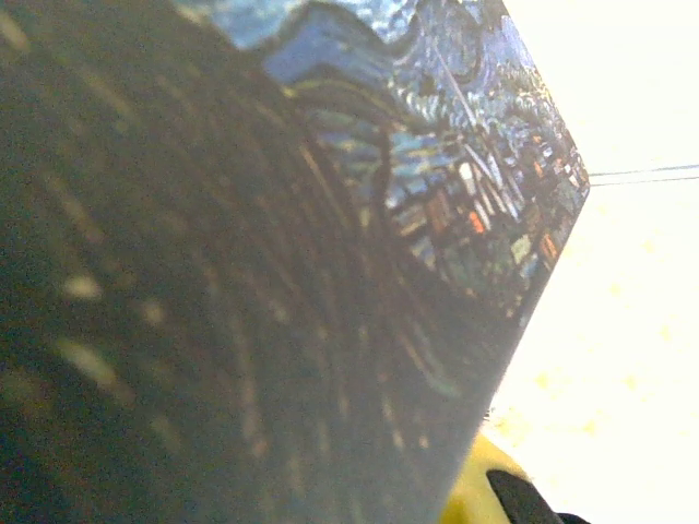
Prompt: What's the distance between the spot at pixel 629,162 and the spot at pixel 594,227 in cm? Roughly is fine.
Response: 12

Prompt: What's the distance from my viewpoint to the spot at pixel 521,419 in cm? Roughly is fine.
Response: 66

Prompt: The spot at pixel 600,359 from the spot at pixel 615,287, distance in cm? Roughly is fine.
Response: 12

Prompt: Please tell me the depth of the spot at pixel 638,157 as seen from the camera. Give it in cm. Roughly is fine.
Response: 69

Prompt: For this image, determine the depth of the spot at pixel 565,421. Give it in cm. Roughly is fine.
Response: 64

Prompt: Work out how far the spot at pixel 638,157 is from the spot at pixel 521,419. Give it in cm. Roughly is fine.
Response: 46

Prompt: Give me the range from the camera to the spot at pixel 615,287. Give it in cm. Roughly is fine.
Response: 68

